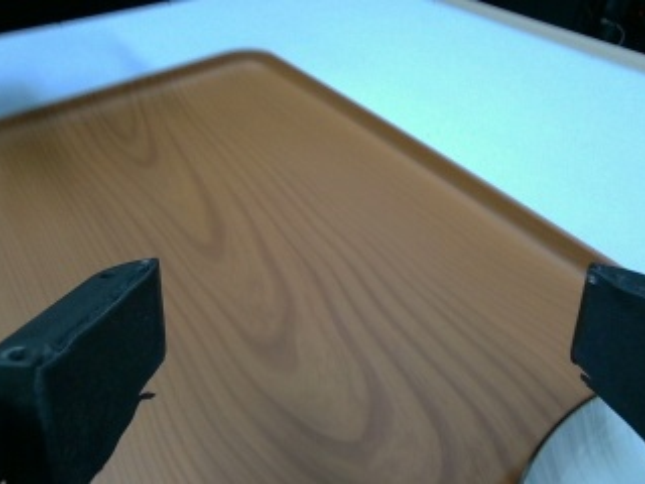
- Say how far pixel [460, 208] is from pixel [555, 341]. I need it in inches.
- Somewhere around 3.5 in.
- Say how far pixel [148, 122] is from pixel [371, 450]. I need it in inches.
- Somewhere around 11.2 in.
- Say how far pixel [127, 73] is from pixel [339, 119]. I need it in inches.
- Somewhere around 8.6 in.
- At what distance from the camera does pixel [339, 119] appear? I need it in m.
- It's 0.322 m away.
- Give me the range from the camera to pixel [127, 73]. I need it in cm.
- Somewhere near 40.3 cm.
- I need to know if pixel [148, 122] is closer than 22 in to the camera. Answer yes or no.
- Yes.
